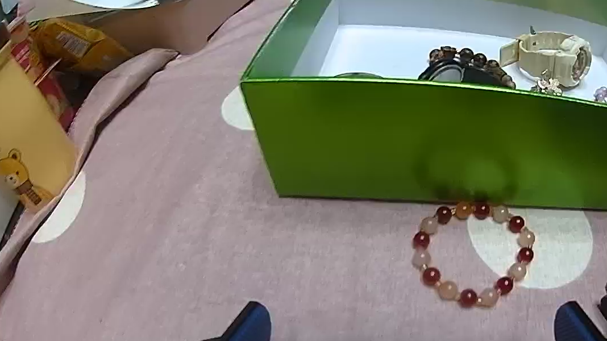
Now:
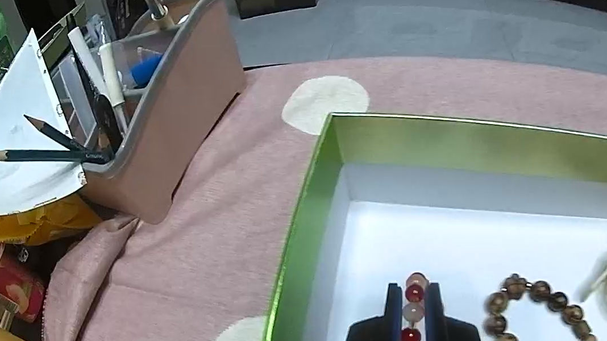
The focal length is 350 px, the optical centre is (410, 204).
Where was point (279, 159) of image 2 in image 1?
hidden
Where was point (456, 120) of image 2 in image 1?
out of view
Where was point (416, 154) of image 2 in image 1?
out of view
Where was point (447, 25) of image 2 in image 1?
hidden
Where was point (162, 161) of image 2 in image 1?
[209, 10]
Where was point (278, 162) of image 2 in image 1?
hidden
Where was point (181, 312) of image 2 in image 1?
[211, 81]
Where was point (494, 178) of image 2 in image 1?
out of view
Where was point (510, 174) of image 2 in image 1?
out of view
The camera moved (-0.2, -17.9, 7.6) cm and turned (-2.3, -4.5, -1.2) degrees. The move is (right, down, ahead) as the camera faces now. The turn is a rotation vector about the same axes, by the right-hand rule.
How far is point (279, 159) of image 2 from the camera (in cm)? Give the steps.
In image 1: hidden, so can't triangulate
Depth ≈ 23.6 cm
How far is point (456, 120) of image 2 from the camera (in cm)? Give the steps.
In image 1: out of view, so can't triangulate
Depth ≈ 15.5 cm
